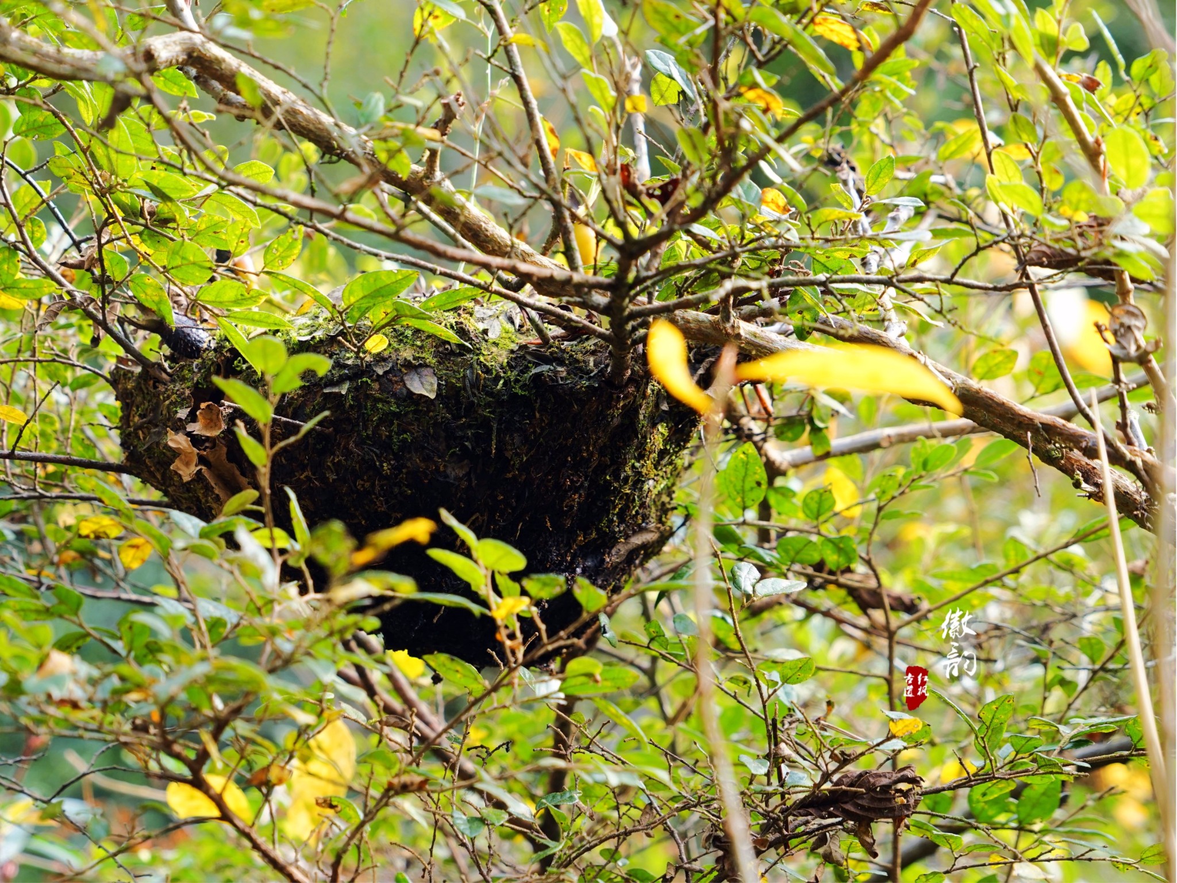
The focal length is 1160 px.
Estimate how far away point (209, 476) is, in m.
0.546
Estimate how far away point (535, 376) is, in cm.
53.4
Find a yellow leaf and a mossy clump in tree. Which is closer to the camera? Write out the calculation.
Yellow leaf: pixel (853, 372), depth ~ 39.7 cm
Mossy clump in tree: pixel (440, 453), depth ~ 53.3 cm
Comparison: 39.7 < 53.3
Closer to the camera: yellow leaf
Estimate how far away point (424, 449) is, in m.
0.531
